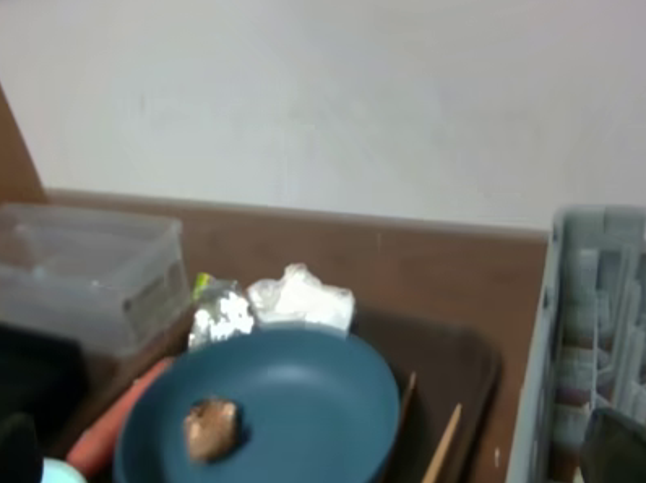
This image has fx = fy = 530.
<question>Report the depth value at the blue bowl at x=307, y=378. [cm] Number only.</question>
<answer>44.9</answer>
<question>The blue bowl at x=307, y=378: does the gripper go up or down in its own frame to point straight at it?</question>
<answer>down</answer>
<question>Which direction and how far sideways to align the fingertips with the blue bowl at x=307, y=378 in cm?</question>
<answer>left 0.8</answer>
